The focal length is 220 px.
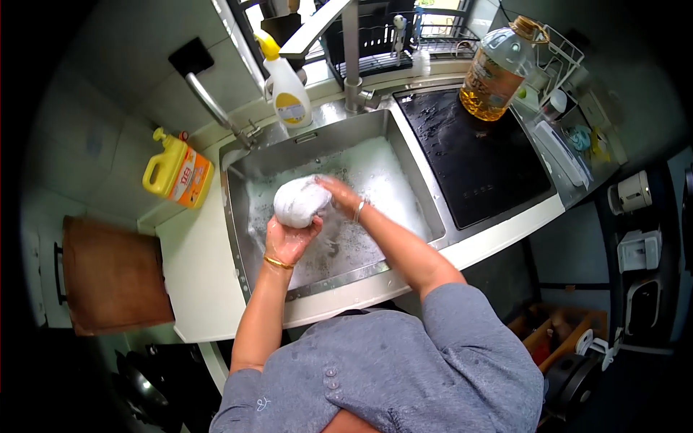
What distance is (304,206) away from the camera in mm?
379

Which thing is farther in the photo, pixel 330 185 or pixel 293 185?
pixel 330 185

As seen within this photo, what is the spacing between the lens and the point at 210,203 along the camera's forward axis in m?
0.533

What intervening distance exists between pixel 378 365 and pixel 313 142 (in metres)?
0.645

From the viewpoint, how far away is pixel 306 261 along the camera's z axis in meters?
0.660

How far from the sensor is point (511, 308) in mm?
1120

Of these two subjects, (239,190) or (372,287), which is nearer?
(372,287)

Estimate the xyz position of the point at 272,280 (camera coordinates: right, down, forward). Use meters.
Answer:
(-0.153, 0.108, 0.361)

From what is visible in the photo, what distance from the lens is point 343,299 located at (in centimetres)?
48.9

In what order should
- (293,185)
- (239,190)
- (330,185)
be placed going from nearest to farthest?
(293,185)
(330,185)
(239,190)

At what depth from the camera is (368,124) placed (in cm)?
65.8

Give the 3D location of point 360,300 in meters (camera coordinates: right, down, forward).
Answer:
(0.000, 0.187, 0.488)

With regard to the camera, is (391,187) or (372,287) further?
(391,187)

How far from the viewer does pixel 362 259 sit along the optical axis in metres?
0.670

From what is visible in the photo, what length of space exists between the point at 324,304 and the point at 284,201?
253 mm

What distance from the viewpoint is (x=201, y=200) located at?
0.520 metres

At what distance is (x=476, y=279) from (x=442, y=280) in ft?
3.794

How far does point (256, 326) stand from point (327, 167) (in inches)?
21.75

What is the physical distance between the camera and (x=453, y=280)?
12.41 inches

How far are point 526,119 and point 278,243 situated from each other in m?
0.868

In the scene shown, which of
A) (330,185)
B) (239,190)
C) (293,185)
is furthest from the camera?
(239,190)

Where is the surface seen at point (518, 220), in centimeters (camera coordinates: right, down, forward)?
(49.1, 0.6, 56.5)

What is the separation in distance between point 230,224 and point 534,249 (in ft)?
5.854
